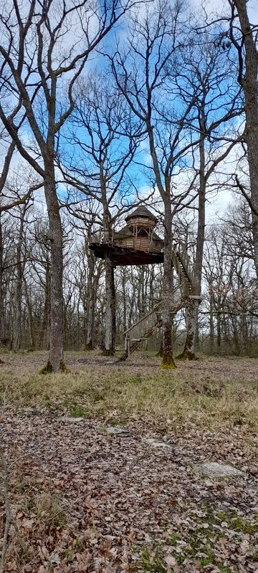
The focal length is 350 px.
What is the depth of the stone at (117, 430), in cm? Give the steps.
Endpoints: (106, 430), (129, 430)
True size ~ 37.0 cm
Size in the image = 129 - 106 = 23 px
Depth = focal length * true size / size in the image = 350 * 37.0 / 23 = 563.0 cm
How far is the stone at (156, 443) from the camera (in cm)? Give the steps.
Endpoints: (144, 439), (170, 448)
True size ~ 39.4 cm
Size in the image = sqrt((170 - 144)**2 + (448 - 439)**2) = 28 px
Depth = focal length * true size / size in the image = 350 * 39.4 / 28 = 492.5 cm
